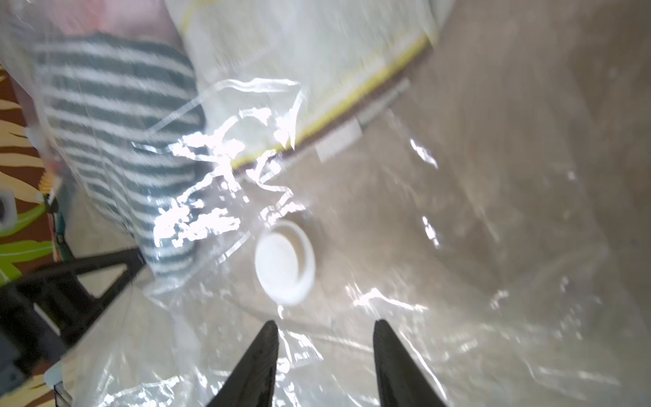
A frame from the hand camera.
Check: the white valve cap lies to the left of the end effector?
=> Yes.
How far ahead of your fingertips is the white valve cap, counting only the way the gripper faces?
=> 57 millimetres.
